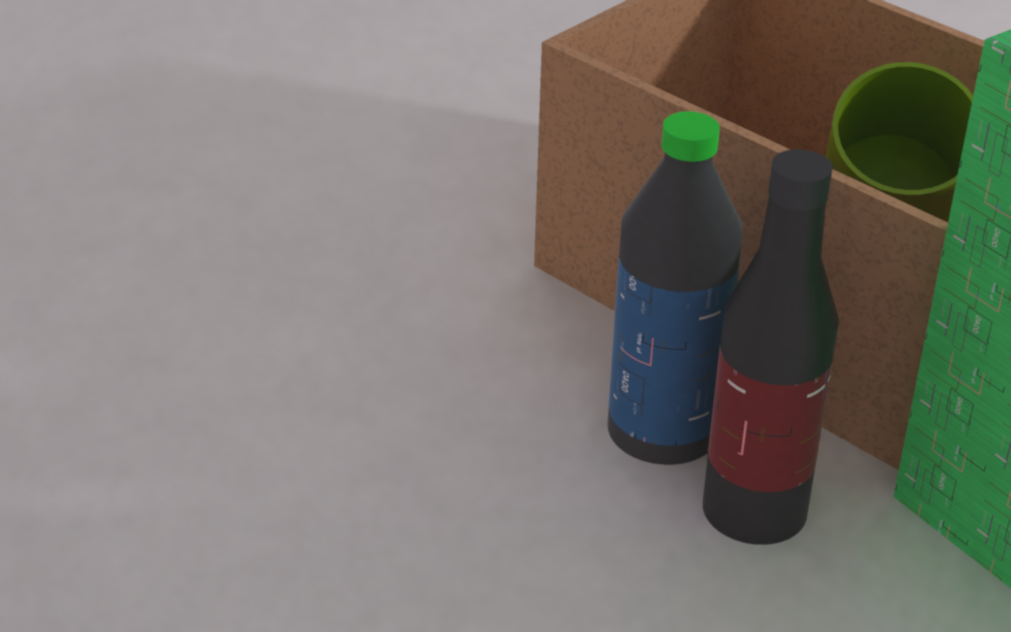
In this picture, how far from the camera is the bottle near (774, 365)?
(A) 3.1 feet
(B) 6.4 feet
(C) 13.3 feet
(D) 27.6 feet
(A) 3.1 feet
How far is pixel (896, 1) from me, looking through this camera?
(A) 5.1 feet
(B) 3.2 feet
(A) 5.1 feet
Find the depth of pixel (138, 360).
(A) 2.1 feet
(B) 3.7 feet
(B) 3.7 feet
In terms of distance to the camera, which is greater: pixel (633, 187) or pixel (527, 141)?
(A) pixel (633, 187)
(B) pixel (527, 141)
(B) pixel (527, 141)
What's the depth of pixel (13, 95) in this frame?
(A) 4.6 feet
(B) 2.9 feet
(C) 1.8 feet
(A) 4.6 feet
Find the distance between pixel (138, 360) and the bottle near (774, 365).
(A) 1.4 feet
(B) 0.6 feet
(C) 0.9 feet
(A) 1.4 feet
